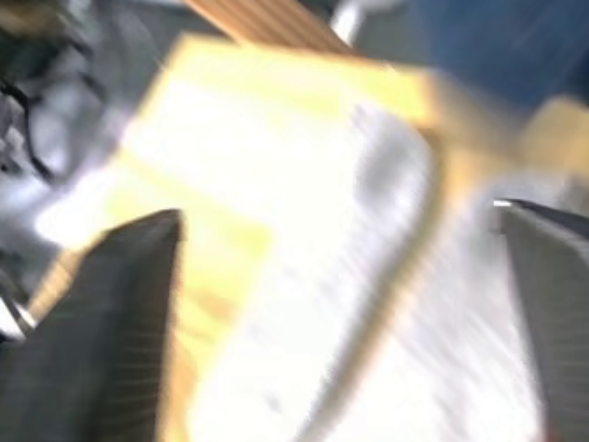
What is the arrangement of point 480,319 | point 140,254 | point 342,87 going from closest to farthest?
1. point 140,254
2. point 480,319
3. point 342,87

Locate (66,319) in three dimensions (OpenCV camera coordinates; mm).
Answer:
(-24, 10, 74)

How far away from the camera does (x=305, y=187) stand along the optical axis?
1.256 feet

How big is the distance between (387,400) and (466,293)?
54 millimetres

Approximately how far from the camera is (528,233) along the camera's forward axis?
98 mm

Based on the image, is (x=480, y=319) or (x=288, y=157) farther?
(x=288, y=157)

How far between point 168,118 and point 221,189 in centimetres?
13.4

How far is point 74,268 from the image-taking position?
83 millimetres

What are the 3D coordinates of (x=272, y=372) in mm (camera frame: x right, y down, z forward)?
(-11, 73, 343)

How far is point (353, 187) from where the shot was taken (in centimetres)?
35.2

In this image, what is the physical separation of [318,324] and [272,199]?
0.309 feet

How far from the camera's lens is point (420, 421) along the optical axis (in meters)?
0.27

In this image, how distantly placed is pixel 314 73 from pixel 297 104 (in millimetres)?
24

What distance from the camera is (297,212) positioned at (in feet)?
1.25

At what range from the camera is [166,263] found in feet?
0.32

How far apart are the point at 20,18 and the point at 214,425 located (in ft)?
0.81

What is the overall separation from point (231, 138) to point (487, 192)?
21.8 cm

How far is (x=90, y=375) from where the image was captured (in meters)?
0.07

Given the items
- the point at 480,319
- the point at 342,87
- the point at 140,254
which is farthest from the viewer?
the point at 342,87

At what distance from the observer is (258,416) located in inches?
13.34

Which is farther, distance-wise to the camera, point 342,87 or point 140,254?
point 342,87

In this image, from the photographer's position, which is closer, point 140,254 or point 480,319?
point 140,254

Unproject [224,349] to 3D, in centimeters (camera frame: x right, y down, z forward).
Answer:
(-3.7, 6.8, 37.6)
